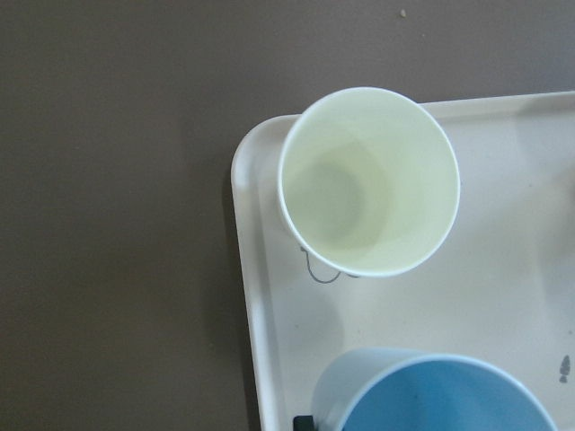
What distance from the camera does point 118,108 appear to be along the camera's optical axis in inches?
9.12

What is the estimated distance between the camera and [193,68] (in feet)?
0.78

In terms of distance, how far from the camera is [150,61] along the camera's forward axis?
0.775ft

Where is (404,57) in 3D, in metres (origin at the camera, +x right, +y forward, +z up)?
(0.072, 0.257, 0.099)

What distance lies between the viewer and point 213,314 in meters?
0.23

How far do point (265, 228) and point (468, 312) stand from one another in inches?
5.16

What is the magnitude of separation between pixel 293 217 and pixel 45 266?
134 millimetres

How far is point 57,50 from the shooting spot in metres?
0.23

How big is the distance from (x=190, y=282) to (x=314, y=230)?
74 mm

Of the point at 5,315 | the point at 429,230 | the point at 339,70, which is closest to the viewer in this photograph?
the point at 429,230

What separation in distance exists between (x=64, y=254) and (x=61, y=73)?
0.10 m

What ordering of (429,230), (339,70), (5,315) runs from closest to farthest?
1. (429,230)
2. (5,315)
3. (339,70)

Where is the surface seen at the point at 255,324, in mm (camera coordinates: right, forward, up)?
(-18, 228, -58)

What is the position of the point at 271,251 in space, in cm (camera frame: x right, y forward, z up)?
(-0.9, 23.5, -1.9)

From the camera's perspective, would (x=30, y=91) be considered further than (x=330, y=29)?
No

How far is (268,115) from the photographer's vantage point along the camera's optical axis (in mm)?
243

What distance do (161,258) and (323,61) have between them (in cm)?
14.8

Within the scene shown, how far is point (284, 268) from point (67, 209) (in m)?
0.12

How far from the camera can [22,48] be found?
0.23 meters

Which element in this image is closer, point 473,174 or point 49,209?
point 49,209

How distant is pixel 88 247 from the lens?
22.4cm

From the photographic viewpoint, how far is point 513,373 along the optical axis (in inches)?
9.81
